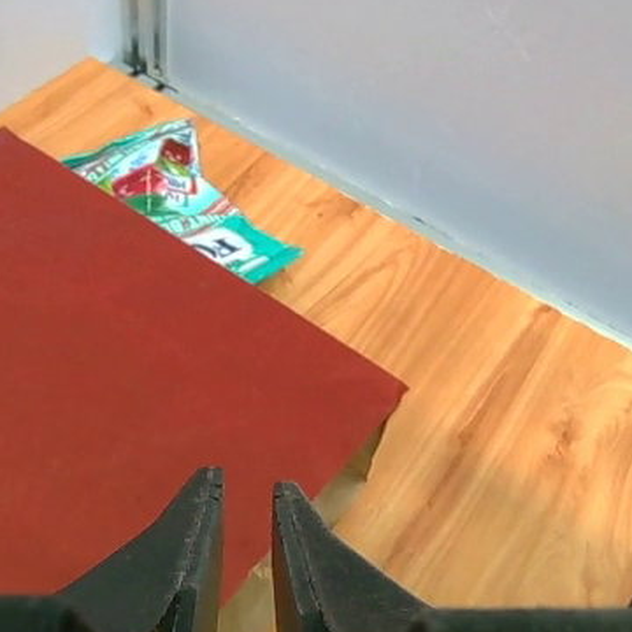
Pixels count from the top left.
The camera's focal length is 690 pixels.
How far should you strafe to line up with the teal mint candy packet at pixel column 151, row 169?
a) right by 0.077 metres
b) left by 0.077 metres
b
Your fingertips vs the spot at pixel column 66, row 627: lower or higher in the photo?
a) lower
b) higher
b
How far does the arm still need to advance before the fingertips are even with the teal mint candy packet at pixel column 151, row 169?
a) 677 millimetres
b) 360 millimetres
b
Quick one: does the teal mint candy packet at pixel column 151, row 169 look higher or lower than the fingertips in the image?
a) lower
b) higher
b
